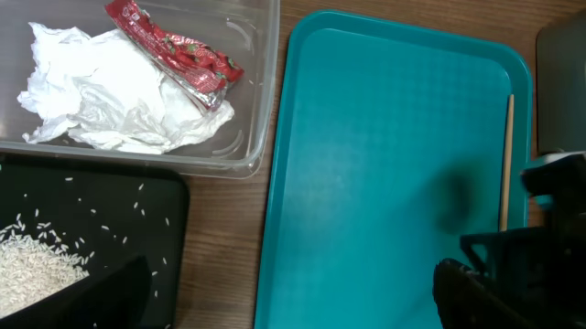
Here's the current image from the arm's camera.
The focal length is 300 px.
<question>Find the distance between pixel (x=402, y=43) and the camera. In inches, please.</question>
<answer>about 14.1 in</answer>
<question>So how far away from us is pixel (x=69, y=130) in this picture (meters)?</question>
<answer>about 0.249 m</answer>
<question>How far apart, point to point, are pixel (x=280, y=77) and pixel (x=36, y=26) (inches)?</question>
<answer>about 9.4 in</answer>
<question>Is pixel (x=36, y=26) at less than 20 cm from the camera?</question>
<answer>no</answer>
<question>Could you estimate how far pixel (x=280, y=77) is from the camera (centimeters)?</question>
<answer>about 33.1 cm</answer>
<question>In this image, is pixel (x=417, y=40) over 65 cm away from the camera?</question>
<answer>no</answer>
